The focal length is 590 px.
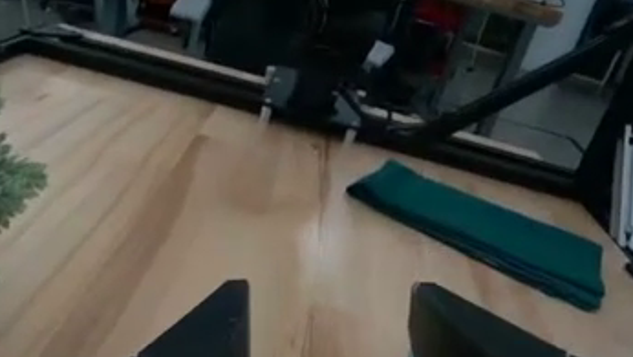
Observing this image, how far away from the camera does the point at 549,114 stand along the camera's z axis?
315.9 cm

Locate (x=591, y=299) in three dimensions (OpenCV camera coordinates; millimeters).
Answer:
(233, 103, 513)

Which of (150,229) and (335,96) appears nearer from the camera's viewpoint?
(150,229)

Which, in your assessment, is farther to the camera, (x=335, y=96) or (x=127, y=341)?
(x=335, y=96)

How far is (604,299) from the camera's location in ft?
1.77

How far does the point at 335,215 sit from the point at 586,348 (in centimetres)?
22.7

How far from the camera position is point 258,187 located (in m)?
0.55

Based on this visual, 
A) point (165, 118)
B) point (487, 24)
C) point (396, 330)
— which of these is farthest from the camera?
point (487, 24)

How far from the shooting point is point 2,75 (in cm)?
62.6

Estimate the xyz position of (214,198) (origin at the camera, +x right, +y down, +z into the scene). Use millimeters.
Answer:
(-87, 17, 501)

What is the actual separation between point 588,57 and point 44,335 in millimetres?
667

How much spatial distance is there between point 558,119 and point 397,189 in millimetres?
2820

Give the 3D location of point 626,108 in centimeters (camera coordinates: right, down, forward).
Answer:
(36.5, -8.1, 72.9)

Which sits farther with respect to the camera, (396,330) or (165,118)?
(165,118)

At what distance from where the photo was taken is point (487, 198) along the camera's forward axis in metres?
0.70

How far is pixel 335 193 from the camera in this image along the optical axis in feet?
1.92

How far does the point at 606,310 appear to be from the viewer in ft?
1.71

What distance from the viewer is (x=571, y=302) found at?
0.51m

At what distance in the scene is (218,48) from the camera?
7.263ft

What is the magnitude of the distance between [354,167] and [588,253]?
0.25 metres

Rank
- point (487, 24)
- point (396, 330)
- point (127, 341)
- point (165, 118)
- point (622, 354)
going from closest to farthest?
point (127, 341) < point (396, 330) < point (622, 354) < point (165, 118) < point (487, 24)

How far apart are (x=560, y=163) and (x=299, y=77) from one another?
381mm

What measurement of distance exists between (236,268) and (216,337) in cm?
33.7
